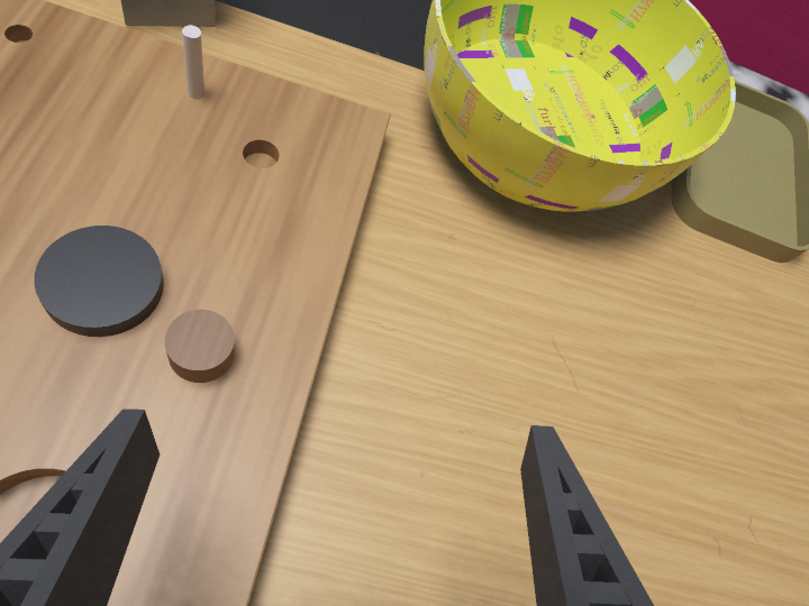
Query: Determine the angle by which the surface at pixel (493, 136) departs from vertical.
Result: About 4°
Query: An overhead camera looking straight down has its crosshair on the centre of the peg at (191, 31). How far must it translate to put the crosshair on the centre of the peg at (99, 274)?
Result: About 3.0 inches
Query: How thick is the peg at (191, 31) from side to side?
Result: About 0.2 inches
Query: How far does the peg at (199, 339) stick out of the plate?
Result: About 0.4 inches
